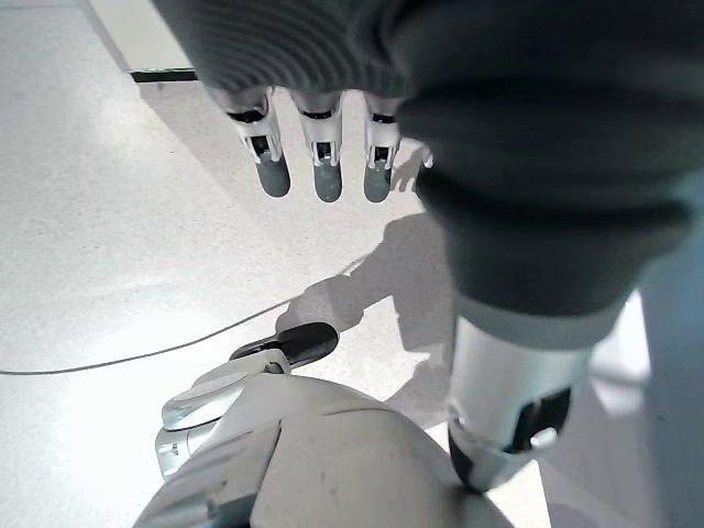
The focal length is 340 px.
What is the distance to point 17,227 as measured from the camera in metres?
0.588

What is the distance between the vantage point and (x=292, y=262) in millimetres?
667

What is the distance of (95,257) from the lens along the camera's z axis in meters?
0.606

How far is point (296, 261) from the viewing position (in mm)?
668

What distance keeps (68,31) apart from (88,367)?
0.622m

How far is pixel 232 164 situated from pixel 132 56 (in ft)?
0.726

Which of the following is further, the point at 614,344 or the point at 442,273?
the point at 442,273

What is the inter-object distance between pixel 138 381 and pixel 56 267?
0.799 feet

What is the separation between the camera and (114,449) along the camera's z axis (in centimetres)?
58.8

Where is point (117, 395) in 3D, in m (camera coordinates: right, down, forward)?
(-0.404, 0.184, 0.594)

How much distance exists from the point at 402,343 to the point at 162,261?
49.0cm

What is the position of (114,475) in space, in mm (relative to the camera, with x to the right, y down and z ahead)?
(-403, 321, 586)

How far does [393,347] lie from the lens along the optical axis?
691mm

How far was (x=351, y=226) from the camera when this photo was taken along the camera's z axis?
69.1cm

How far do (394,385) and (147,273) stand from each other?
0.519 meters

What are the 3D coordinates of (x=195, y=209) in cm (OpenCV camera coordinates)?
(-28.9, -15.4, 64.0)

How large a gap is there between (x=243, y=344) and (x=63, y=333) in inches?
11.87

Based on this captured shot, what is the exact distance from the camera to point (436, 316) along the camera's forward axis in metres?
0.706

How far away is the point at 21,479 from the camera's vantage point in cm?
56.4
